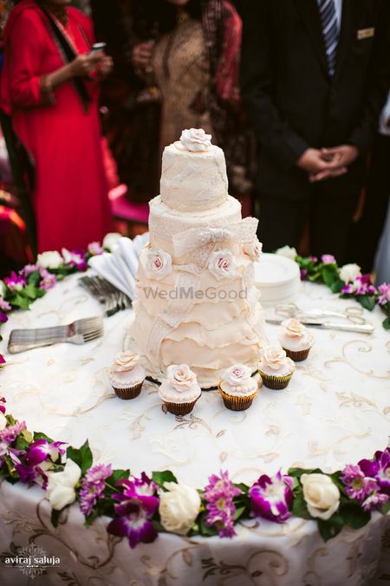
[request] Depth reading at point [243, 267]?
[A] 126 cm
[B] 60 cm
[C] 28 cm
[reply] [A] 126 cm
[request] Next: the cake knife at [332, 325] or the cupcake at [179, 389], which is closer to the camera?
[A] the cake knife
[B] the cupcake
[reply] [B] the cupcake
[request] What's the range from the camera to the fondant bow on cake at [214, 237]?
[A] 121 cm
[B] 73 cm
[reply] [A] 121 cm
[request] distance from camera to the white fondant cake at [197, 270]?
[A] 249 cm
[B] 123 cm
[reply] [B] 123 cm
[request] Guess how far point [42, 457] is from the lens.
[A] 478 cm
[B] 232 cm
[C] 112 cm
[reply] [C] 112 cm
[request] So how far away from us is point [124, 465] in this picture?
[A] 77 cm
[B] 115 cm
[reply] [B] 115 cm
